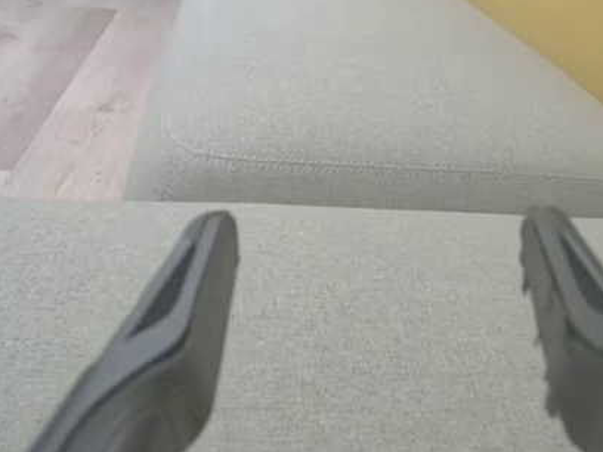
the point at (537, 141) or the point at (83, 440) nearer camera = the point at (83, 440)
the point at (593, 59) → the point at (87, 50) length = 54.6 inches
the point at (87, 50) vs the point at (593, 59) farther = the point at (87, 50)
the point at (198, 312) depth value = 3.5 inches
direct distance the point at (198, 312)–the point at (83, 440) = 0.8 inches
